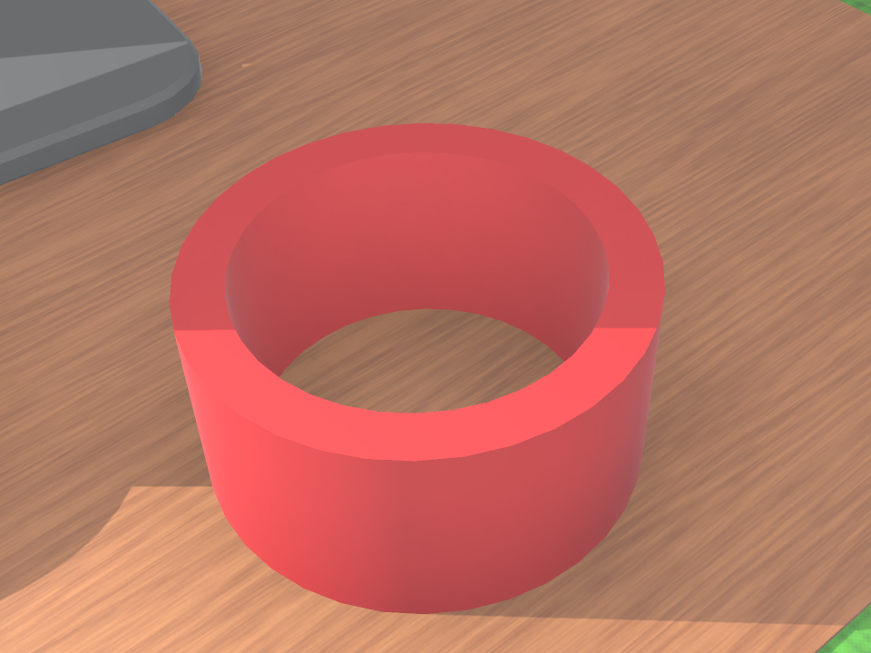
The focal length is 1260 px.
Prompt: In this image, is the point at <532, 570> over 49 cm away from the camera? Answer yes or no.
Response: No.

Prompt: Between the point at <532, 570> and the point at <391, 595>, what's the distance? Round it.
Response: As the crow flies, the point at <532, 570> to the point at <391, 595> is 3 cm.

Prompt: The point at <391, 595> vs the point at <180, 430>: is the first one farther from the camera? Answer yes or no.
Response: No.

Prompt: Where along the depth axis is the point at <565, 175>, counting from the camera? Round it.
Response: The range from the camera to the point at <565, 175> is 27 cm.

